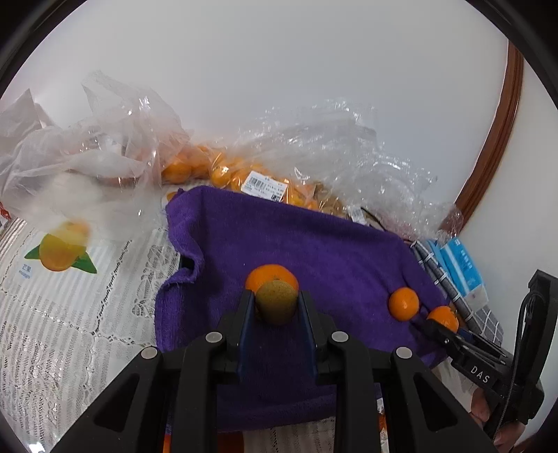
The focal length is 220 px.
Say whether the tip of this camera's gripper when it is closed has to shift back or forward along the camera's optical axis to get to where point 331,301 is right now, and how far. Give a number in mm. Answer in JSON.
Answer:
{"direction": "forward", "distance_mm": 73}

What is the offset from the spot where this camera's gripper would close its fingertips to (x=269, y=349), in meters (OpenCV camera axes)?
(-0.004, 0.044, 0.012)

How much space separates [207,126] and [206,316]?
0.307 m

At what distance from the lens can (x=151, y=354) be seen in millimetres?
64

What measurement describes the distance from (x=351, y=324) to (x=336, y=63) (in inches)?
15.88

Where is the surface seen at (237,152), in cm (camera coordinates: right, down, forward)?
(-5.8, -13.8, 30.7)

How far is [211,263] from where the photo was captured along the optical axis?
0.181m

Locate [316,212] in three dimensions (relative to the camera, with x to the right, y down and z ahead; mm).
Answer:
(52, -37, 266)

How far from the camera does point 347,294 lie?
0.715ft

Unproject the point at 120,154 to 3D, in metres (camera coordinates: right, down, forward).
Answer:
(-0.132, -0.074, 0.136)

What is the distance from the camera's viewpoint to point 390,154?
399 mm

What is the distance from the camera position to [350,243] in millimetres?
296

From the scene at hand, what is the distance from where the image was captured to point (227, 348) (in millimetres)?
74

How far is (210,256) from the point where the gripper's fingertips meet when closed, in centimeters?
8.4

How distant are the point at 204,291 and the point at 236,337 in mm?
83

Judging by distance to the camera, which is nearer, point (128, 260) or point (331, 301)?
point (128, 260)

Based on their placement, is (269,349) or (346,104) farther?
(346,104)

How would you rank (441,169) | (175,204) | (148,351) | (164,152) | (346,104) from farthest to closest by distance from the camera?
(441,169) → (346,104) → (164,152) → (175,204) → (148,351)

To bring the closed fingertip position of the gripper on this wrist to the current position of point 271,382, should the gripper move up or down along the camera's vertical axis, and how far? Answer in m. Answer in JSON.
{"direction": "down", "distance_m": 0.061}

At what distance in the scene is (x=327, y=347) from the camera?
75 mm

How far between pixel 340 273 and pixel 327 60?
1.154ft

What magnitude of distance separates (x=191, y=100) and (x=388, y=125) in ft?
1.259

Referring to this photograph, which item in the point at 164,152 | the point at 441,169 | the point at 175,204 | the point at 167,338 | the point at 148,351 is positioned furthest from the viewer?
the point at 441,169

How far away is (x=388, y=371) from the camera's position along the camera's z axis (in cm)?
6.2

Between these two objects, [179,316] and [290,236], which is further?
[290,236]

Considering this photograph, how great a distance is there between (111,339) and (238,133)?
33.0cm

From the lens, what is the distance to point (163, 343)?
88 mm
